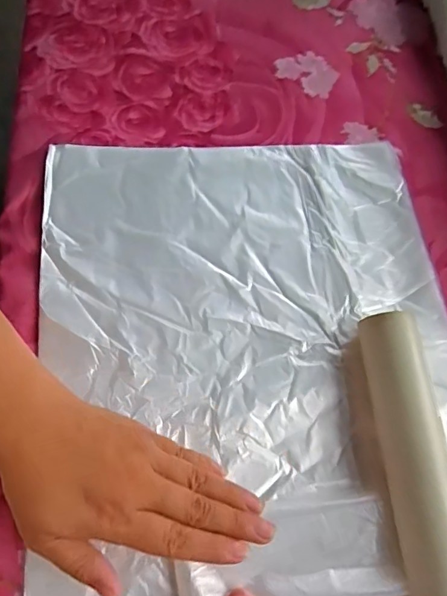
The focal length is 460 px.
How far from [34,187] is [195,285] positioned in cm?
15.7

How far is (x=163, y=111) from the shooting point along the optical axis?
0.414 meters

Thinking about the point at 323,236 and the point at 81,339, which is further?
the point at 323,236

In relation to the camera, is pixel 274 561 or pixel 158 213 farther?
pixel 158 213

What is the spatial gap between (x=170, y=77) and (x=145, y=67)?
1.04 inches

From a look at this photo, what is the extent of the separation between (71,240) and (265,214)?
0.521 ft

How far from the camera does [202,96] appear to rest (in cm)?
42.7

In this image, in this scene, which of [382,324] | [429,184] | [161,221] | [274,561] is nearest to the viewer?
[274,561]

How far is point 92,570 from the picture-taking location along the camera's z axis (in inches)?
9.26

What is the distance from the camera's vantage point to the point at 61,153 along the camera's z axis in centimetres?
38.0

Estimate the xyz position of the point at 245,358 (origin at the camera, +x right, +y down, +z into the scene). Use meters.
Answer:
(0.015, 0.043, 0.335)

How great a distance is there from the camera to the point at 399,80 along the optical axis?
0.466 meters

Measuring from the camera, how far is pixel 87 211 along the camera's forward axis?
0.362 metres

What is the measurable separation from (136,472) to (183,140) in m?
0.280

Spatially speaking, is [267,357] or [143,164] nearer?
[267,357]

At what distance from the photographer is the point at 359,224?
1.294 ft

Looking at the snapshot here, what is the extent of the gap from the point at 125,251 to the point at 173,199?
62 mm

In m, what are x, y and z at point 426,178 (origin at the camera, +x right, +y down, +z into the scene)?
(0.179, -0.106, 0.421)

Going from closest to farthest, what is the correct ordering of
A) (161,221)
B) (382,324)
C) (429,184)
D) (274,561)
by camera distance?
(274,561) < (382,324) < (161,221) < (429,184)

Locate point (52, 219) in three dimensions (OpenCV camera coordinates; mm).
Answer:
(-136, -63, 355)

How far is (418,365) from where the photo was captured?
0.301m

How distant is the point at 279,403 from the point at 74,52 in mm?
374

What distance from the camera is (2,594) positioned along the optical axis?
263 mm
